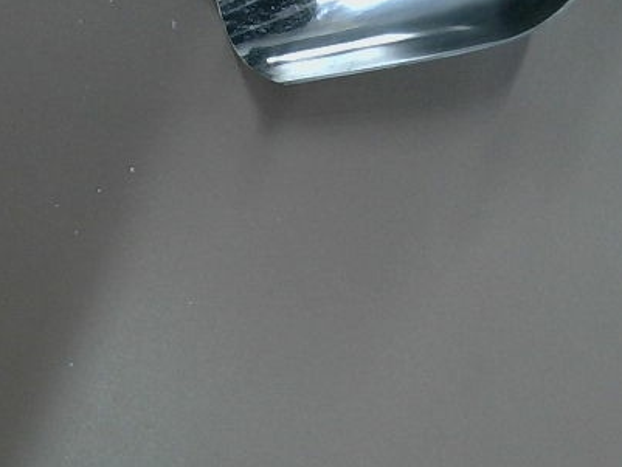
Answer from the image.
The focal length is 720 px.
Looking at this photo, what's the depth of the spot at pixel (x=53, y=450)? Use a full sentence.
The camera is separated from the spot at pixel (x=53, y=450) by 0.301 metres.
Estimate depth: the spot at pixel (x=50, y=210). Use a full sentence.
Seen from the camera, the spot at pixel (x=50, y=210) lies at a depth of 0.291 metres.
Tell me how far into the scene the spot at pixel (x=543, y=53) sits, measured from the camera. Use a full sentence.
The spot at pixel (x=543, y=53) sits 0.307 metres from the camera.
